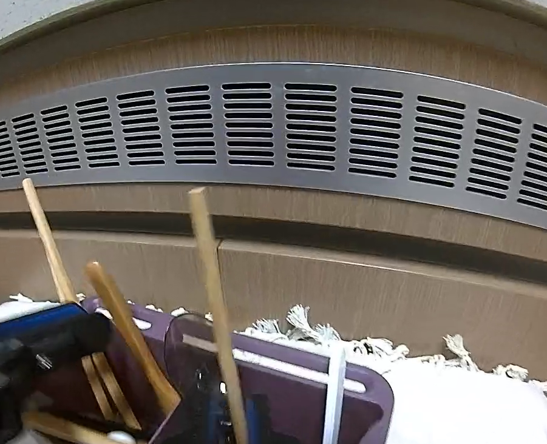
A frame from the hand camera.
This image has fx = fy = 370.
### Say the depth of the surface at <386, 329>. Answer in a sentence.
Looking through the camera, the surface at <386, 329> is about 27.7 centimetres away.

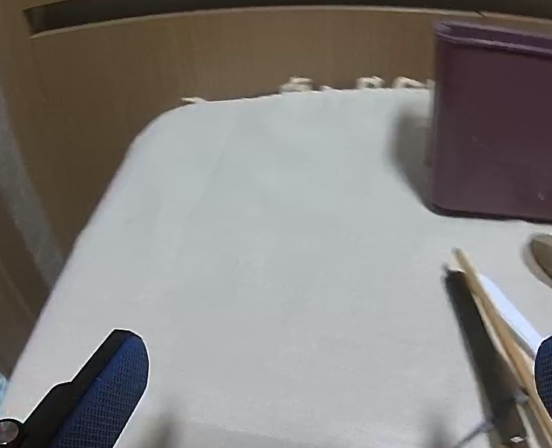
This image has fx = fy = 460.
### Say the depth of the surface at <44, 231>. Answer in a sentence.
Looking through the camera, the surface at <44, 231> is about 55.2 centimetres away.

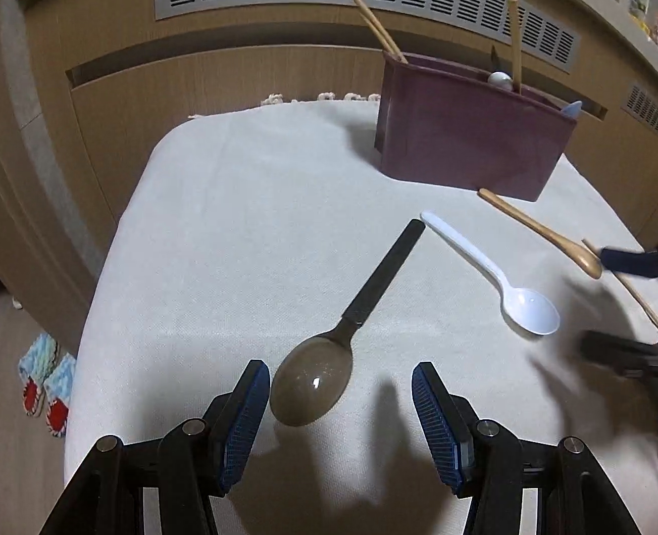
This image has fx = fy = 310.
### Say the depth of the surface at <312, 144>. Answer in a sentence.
Looking through the camera, the surface at <312, 144> is about 29.3 centimetres away.

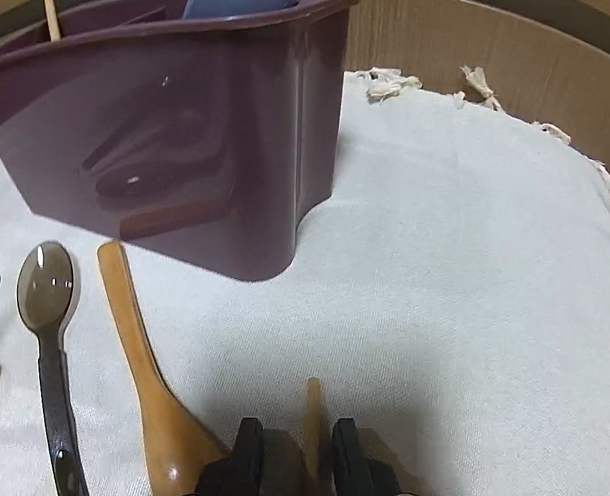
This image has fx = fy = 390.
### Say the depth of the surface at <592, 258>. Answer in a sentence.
Looking through the camera, the surface at <592, 258> is about 17.3 centimetres away.

